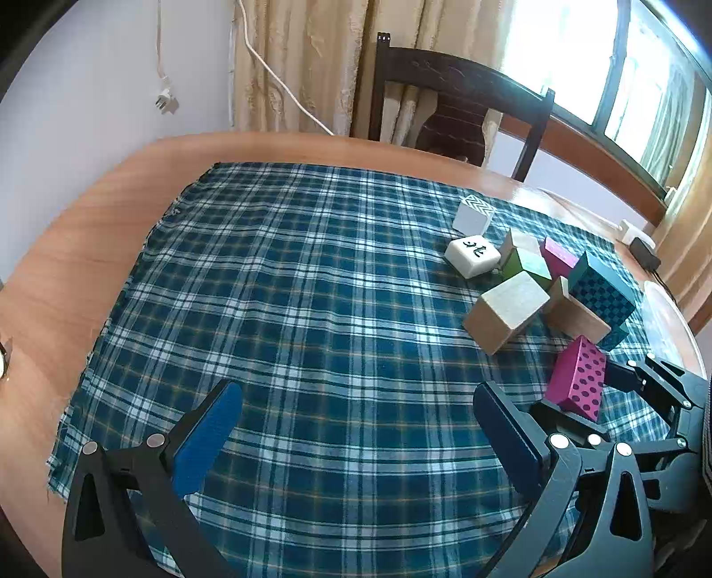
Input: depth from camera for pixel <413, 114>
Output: Looks like 52.4 cm.
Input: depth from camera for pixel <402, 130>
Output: Looks like 55.7 cm.
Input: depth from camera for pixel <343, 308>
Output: Looks like 16.8 cm.
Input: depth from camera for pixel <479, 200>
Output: Looks like 23.7 cm.
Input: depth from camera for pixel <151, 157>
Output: Looks like 32.4 cm.
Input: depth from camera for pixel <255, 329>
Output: Looks like 14.9 cm.
